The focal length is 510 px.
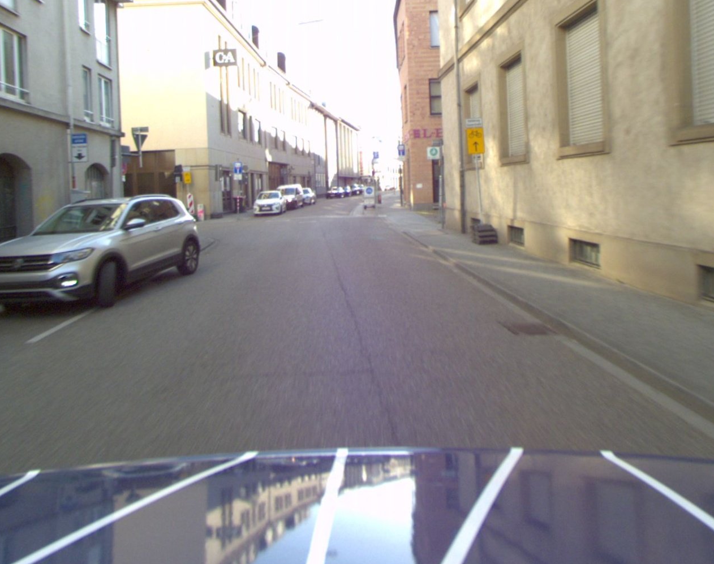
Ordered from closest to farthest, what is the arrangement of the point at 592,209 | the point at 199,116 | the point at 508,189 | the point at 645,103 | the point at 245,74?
the point at 645,103 < the point at 592,209 < the point at 508,189 < the point at 199,116 < the point at 245,74

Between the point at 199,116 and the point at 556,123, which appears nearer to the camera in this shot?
the point at 556,123

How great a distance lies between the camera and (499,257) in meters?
10.7

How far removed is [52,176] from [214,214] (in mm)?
16201

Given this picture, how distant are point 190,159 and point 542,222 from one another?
74.7 ft

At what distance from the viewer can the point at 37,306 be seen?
21.9 ft

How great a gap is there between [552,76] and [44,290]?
8.30m

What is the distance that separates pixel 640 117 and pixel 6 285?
830 centimetres

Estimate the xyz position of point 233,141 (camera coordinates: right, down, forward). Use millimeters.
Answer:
(-8032, -9120, 32078)

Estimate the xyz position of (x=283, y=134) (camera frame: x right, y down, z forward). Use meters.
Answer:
(-7.04, -14.07, 47.47)

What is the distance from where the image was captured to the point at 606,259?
740cm

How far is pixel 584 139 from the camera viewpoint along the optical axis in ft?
26.3

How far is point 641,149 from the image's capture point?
627cm

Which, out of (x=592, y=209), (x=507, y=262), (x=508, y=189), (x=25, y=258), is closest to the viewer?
(x=25, y=258)

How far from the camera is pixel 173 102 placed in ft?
88.4

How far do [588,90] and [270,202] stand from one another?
79.7ft

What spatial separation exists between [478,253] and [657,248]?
5270 millimetres

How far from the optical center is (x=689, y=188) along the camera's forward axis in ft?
18.4

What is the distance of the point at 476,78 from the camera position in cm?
1240

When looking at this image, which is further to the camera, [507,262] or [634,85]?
[507,262]

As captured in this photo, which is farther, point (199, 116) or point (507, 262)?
point (199, 116)

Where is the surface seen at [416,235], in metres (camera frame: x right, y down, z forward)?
(1.80, -1.47, 15.70)

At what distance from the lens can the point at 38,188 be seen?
456 inches
